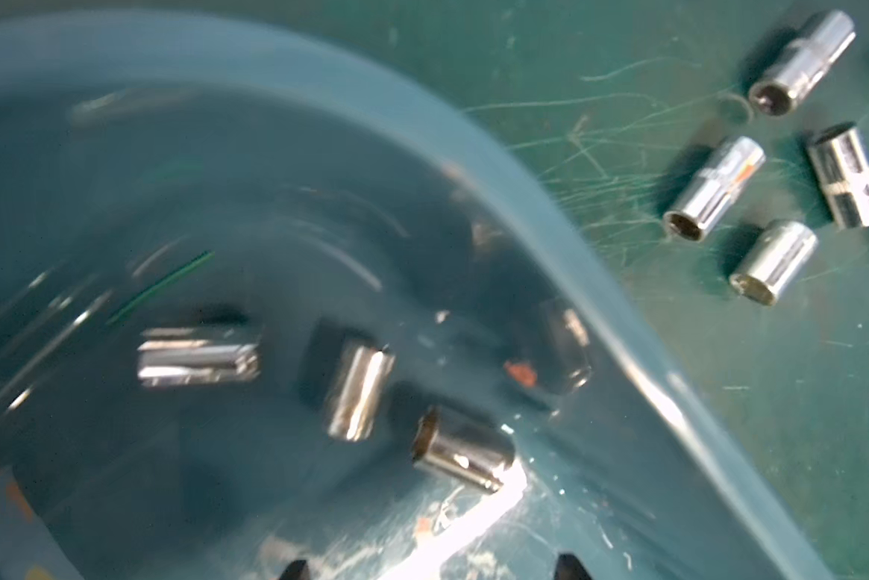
Tell me if the gripper is on the right or left side of the chrome socket at <807, 58> as shown in the photo. Left.
To widen the gripper's gap from the small shiny socket at <841, 163>, is a move to the left or to the right needed? Left.
Vertical direction only, in the image: which way is the chrome socket at <807, 58> from the small shiny socket at <841, 163>, up or down? Up.
gripper goes 0.03 meters forward, fingertips short of the chrome socket at <807, 58>? Yes.
